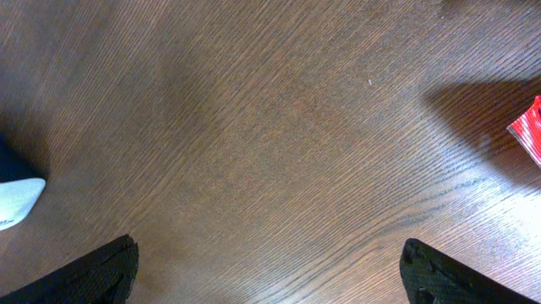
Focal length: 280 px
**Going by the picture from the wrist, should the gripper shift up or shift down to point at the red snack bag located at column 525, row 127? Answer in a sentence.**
It has to go up to point at the red snack bag.

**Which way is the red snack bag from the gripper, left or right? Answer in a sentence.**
That's right.

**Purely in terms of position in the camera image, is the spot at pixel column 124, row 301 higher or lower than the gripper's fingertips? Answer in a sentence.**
The spot at pixel column 124, row 301 is lower in the camera image.

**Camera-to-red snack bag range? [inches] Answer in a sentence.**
I'd estimate 6.0 in.

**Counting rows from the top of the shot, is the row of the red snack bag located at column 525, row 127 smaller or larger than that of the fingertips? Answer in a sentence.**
The row number is smaller for the red snack bag located at column 525, row 127.

